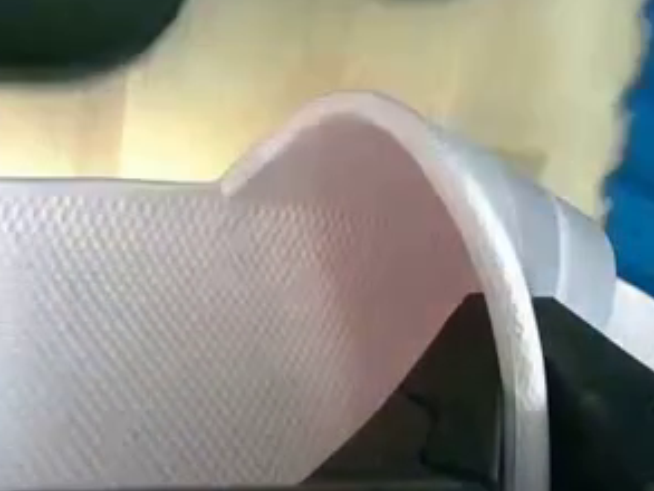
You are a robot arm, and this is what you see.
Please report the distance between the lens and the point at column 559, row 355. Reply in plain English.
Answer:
The point at column 559, row 355 has a depth from the camera of 8.2 centimetres.
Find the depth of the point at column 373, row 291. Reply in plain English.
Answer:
The camera sees the point at column 373, row 291 at a depth of 14.6 centimetres.
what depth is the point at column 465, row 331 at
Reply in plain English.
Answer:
The point at column 465, row 331 has a depth from the camera of 9.0 centimetres.
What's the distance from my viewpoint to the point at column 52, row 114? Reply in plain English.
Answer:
The distance from the camera to the point at column 52, row 114 is 19.6 centimetres.
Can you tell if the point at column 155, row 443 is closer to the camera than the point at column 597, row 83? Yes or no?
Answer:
yes
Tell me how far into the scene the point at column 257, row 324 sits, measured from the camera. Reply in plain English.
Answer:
The distance between the lens and the point at column 257, row 324 is 15.3 centimetres.
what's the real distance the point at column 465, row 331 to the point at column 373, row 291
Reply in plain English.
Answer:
The distance separating the point at column 465, row 331 and the point at column 373, row 291 is roughly 5.7 centimetres.
